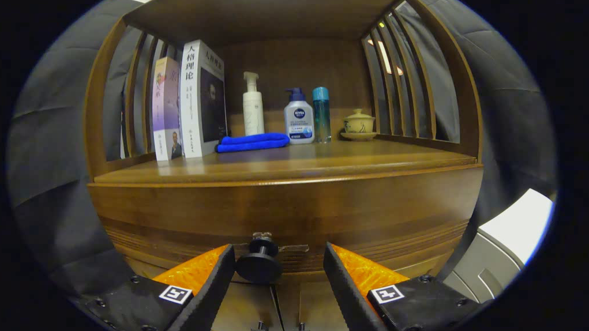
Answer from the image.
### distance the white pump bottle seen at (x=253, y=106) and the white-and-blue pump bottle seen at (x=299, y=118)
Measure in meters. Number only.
0.101

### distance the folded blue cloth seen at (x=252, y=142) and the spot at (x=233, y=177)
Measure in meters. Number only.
0.201

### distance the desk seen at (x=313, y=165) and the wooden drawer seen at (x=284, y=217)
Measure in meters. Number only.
0.057

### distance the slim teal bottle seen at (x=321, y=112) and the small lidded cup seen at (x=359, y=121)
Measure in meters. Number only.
0.089

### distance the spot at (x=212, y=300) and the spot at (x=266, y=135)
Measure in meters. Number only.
0.317

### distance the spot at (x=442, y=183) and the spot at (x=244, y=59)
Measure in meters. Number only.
0.558

